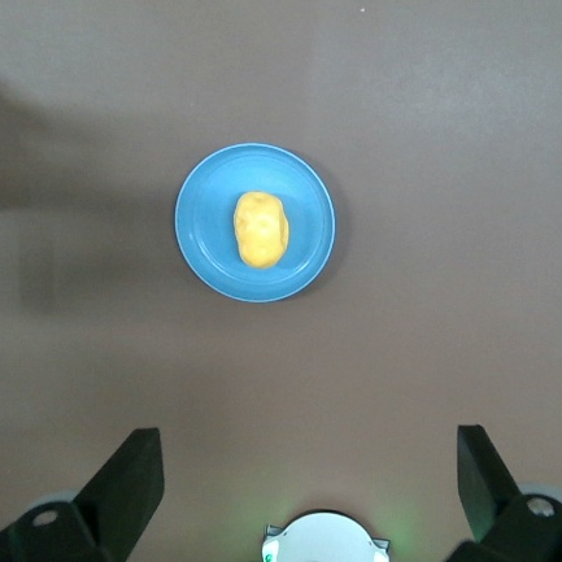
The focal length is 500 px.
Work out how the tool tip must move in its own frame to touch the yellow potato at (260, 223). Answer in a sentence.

Using the gripper's own axes, the move from the fingertips to the yellow potato at (260, 223) is 8.2 cm left, 4.4 cm up and 42.9 cm forward.

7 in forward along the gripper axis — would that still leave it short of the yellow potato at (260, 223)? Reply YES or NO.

YES

